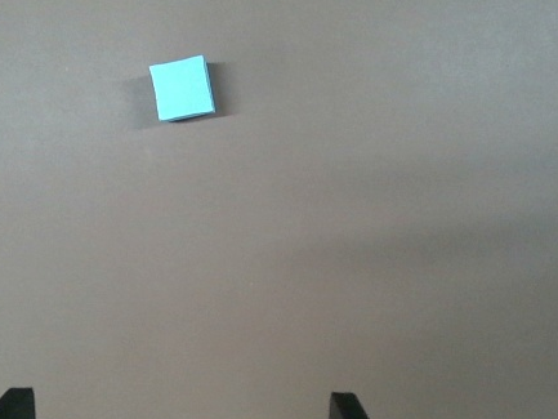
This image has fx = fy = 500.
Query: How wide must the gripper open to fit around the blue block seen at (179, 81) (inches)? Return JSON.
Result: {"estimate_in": 2.3}
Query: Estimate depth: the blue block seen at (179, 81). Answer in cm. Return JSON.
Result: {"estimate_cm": 53.3}
